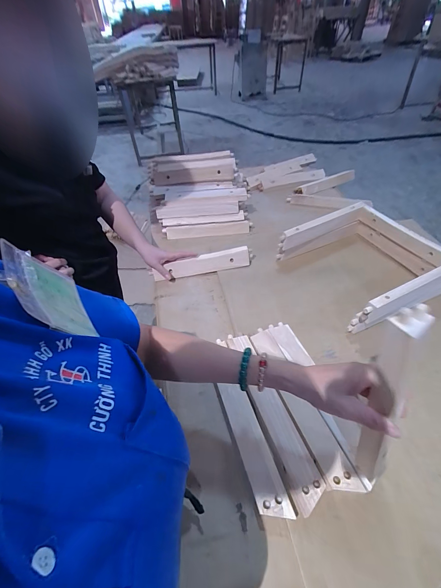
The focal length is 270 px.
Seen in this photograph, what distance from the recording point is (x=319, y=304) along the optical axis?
625mm

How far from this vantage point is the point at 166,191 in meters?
0.81

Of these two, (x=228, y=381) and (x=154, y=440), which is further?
(x=228, y=381)

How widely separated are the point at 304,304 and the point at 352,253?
0.814 feet

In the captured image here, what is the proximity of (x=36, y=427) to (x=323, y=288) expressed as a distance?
622mm

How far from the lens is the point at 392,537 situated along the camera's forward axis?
35.6 centimetres

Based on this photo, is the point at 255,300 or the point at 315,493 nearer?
the point at 315,493

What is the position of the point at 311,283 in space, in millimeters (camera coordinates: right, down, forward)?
(225, -27, 672)

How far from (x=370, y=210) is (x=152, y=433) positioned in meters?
0.77

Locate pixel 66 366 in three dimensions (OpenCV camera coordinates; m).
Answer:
(-0.112, 0.052, 0.197)

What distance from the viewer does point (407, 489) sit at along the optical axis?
1.272 ft

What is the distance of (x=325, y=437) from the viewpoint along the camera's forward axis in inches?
16.26

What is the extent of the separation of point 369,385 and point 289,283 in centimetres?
39.1

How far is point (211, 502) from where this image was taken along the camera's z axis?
387 millimetres

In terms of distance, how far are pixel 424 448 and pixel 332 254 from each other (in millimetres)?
481

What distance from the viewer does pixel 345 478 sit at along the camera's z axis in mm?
382

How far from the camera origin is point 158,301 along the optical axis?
0.64 meters

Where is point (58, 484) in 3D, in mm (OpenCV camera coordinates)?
(-90, 106, 151)

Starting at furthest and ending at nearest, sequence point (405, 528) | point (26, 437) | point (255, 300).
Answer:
point (255, 300)
point (405, 528)
point (26, 437)

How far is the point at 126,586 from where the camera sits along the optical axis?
0.517 ft

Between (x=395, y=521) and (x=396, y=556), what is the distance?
3.6 cm

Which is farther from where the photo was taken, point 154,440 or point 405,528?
point 405,528

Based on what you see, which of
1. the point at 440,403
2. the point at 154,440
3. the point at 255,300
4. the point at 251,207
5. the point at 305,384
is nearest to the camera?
the point at 154,440
